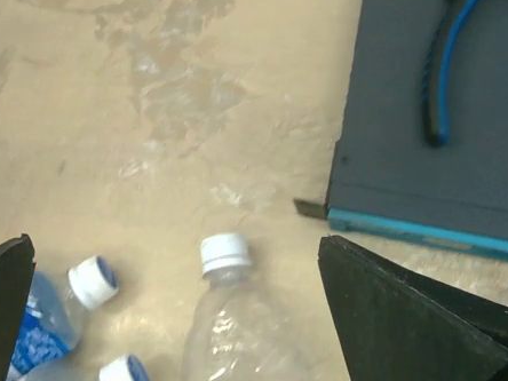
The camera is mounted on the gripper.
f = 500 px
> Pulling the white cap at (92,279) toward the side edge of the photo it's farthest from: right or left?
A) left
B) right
B) right
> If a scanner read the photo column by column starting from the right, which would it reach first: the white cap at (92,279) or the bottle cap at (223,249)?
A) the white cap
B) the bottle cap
B) the bottle cap
